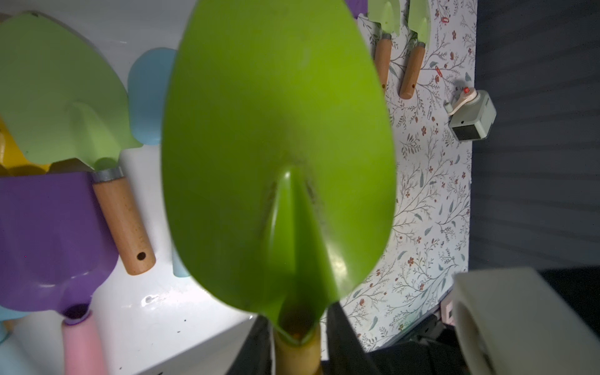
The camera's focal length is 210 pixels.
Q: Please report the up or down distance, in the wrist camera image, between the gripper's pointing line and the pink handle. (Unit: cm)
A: Down: 9 centimeters.
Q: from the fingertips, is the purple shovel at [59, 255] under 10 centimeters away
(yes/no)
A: No.
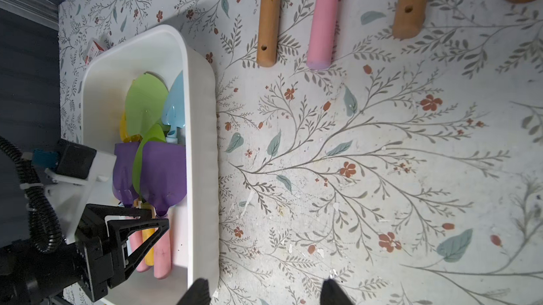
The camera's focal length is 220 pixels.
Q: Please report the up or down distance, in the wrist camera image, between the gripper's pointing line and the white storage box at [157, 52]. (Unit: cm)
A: Up: 8 centimeters.
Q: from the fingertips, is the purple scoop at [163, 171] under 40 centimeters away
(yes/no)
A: Yes.
